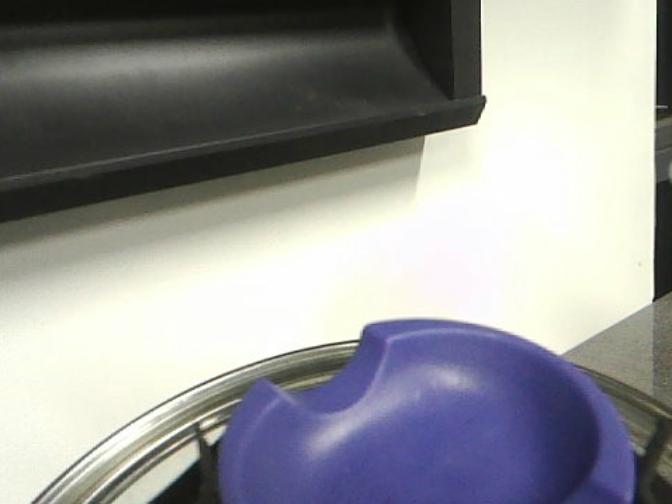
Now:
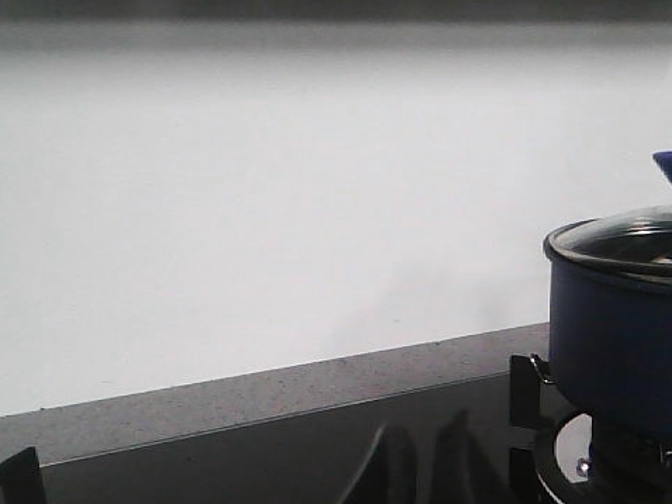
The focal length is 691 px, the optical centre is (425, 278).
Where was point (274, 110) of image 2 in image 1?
out of view
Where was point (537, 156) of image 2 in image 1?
[297, 326]
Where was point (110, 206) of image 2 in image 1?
out of view
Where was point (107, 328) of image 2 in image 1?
out of view
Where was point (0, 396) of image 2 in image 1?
out of view
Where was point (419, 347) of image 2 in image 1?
out of view
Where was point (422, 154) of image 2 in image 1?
[156, 366]
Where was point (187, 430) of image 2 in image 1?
out of view
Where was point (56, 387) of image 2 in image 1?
out of view
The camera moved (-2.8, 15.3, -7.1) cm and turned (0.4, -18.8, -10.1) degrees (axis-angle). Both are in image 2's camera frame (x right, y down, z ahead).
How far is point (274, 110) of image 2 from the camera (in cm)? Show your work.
Match in image 1: out of view, so can't triangulate
Estimated depth ~ 54.1 cm
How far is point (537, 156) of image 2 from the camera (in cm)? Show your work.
Match in image 1: (297, 326)
Lens distortion: small
Corrected for the turn = (297, 326) rotated by (-0.4, 18.8, 10.1) degrees = (518, 327)
Shift in y = 327 - 156 = 171 px
Pixels from centre = 327 - 278 = 49 px
Depth = (focal length * move down - pixels from centre * move ahead) / shift = (691 * 15.3 - 49 * (-7.1)) / 171 = (10572.3 - (-347.9)) / 171 = 10920.2 / 171 = 63.9 cm
